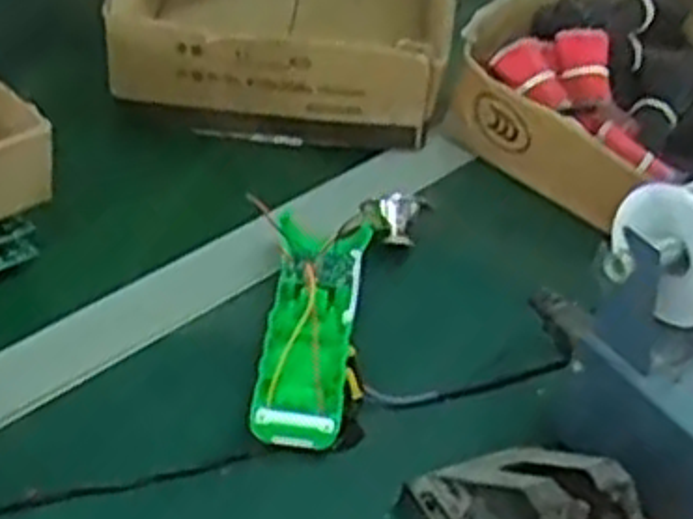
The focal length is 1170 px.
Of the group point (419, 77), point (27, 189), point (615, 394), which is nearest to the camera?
point (615, 394)

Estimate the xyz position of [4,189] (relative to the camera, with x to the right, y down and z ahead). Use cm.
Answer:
(-17.4, -3.5, 59.0)

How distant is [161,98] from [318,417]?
0.938 ft

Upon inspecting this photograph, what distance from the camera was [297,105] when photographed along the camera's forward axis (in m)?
0.736

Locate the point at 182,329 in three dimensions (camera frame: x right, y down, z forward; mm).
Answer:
(-93, 39, 653)

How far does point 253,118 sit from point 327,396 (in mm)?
252

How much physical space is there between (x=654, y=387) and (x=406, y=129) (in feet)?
0.915

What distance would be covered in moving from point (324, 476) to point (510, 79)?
0.308m

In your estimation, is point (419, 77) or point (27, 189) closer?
point (27, 189)

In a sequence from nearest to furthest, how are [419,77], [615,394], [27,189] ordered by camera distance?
[615,394], [27,189], [419,77]

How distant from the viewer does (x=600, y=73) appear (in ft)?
2.496

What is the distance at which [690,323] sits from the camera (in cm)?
56.4

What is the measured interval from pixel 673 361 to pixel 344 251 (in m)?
0.185

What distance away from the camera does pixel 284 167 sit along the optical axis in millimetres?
787

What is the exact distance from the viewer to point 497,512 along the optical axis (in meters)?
0.482

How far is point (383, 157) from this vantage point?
0.768 m

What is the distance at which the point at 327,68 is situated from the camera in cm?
72.0

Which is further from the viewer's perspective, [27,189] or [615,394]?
[27,189]

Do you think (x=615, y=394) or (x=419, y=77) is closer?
(x=615, y=394)

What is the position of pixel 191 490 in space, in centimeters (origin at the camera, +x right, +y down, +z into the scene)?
(-7.1, 10.5, 52.6)

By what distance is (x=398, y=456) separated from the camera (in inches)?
22.37

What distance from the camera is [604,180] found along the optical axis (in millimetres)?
711

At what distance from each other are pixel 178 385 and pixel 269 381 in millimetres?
126
